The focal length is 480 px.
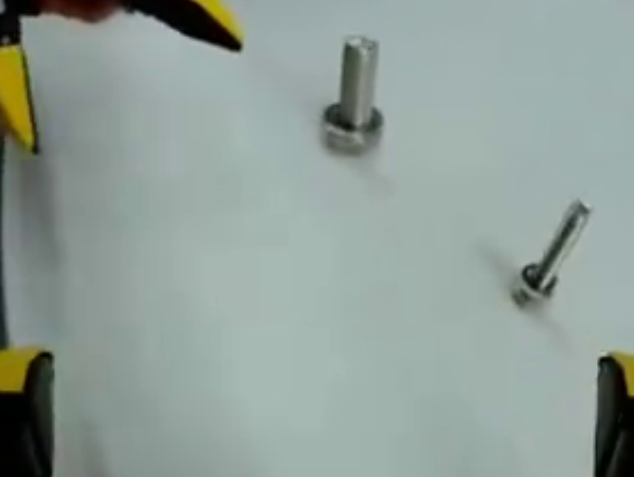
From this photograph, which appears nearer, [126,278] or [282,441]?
[282,441]

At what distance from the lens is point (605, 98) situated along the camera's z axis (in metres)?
0.34

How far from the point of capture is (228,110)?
309mm

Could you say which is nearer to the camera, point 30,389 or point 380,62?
point 30,389

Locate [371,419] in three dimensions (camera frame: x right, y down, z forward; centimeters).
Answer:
(2.1, 7.2, 18.2)

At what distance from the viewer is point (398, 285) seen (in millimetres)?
225

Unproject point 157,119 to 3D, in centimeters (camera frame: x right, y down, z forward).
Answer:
(-10.6, -7.7, 30.1)

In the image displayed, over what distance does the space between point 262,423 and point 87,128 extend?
0.23 metres

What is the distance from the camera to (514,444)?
0.17 metres

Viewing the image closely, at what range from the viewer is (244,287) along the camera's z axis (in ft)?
0.72

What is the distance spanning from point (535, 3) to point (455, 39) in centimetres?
18.1

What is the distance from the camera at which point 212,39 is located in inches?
9.17

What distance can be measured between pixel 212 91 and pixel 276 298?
0.18 meters

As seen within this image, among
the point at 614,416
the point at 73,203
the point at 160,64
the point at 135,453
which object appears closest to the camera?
the point at 614,416

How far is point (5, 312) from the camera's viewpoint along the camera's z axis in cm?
19.9

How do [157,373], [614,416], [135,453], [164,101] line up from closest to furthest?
1. [614,416]
2. [135,453]
3. [157,373]
4. [164,101]

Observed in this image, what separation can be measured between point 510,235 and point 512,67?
19.5 cm

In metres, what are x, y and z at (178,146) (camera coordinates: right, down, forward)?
(-0.085, -0.055, 0.283)

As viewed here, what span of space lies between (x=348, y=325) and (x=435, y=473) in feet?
0.25

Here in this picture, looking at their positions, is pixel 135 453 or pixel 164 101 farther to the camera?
pixel 164 101

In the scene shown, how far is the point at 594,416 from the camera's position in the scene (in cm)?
17.8

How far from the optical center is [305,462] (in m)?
0.17

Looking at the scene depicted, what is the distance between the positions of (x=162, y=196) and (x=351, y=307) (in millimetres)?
120
